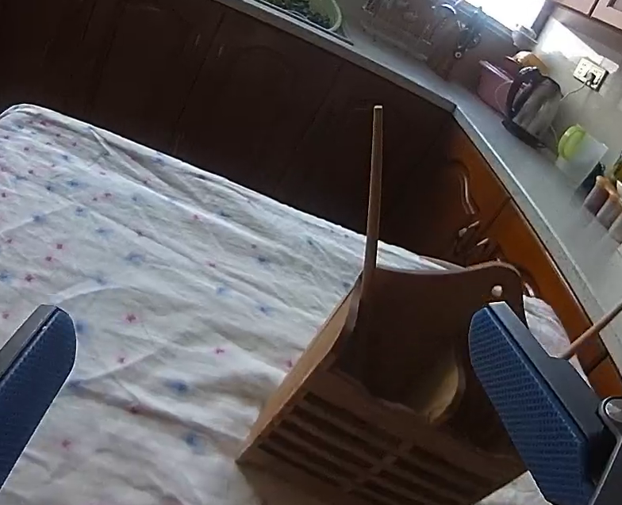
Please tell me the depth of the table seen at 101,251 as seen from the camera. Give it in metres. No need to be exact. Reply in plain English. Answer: The table seen at 101,251 has a depth from the camera of 0.38 metres.
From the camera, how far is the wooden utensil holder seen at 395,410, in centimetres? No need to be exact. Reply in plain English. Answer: The wooden utensil holder seen at 395,410 has a depth from the camera of 24 centimetres.
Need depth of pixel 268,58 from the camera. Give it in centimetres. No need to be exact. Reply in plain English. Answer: From where the picture was taken, pixel 268,58 is about 126 centimetres away.
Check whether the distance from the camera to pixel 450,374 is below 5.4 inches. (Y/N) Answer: N
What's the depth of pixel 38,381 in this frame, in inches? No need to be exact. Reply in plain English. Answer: From the viewpoint of this photo, pixel 38,381 is 4 inches away.
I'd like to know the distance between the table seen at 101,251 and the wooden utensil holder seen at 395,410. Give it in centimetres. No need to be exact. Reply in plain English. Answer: The wooden utensil holder seen at 395,410 lies at a distance from the table seen at 101,251 of about 27 centimetres.
